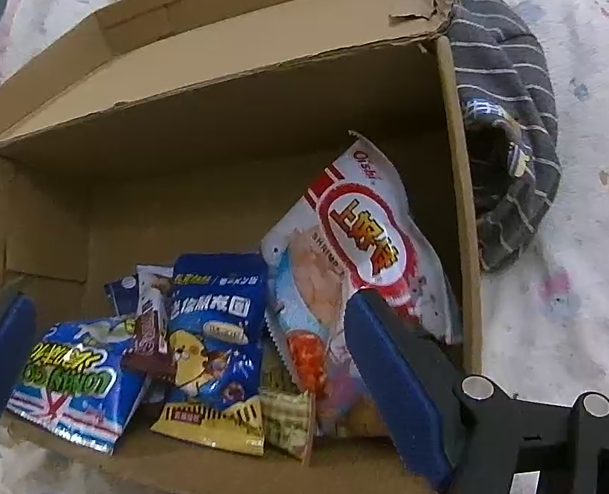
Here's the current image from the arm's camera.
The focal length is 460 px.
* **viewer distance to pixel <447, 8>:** 15.8 cm
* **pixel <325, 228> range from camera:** 22.5 cm
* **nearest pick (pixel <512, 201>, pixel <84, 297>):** pixel <512, 201>
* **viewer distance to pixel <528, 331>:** 23.0 cm
